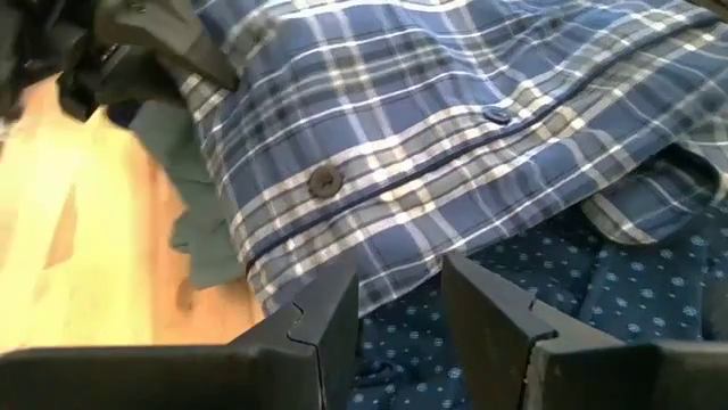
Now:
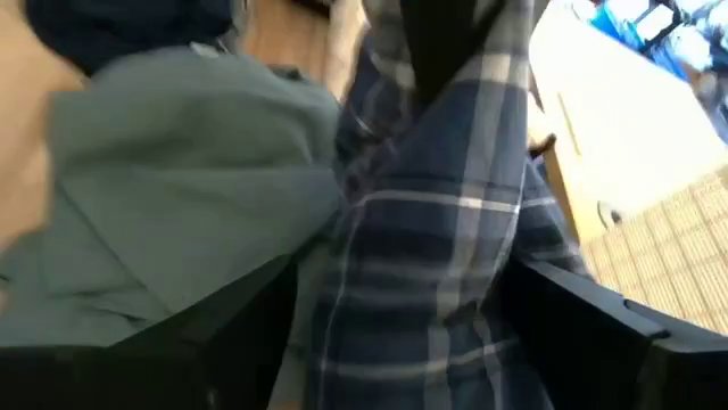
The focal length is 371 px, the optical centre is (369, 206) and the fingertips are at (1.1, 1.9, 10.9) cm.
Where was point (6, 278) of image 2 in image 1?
[184, 244]
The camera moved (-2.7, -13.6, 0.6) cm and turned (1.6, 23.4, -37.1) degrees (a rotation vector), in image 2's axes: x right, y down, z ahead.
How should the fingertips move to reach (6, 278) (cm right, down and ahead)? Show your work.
Same point in image 1: (184, 244)
Lens distortion: small
Corrected for the turn = (184, 244) rotated by (-1.6, -23.4, 37.1) degrees = (-39, 45)
Disparity in y = 45 - 278 = -233 px
Pixels from centre = 45 - 206 = -161 px
Depth = (focal length · move down - pixels from centre · move ahead) / disparity = (371 · (-13.6) - (-161) · 0.6) / (-233) = (-5045.6 - (-96.6)) / (-233) = -4949 / (-233) = 21.2 cm
Right of the camera ≈ -21.0 cm
Down from the camera ≈ 4.2 cm
Offset = (right, down, depth) - fingertips = (-21.0, 4.2, 21.2) - (1.1, 1.9, 10.9) = (-22.1, 2.3, 10.3) cm
Would the fingertips close on that exact spot? no
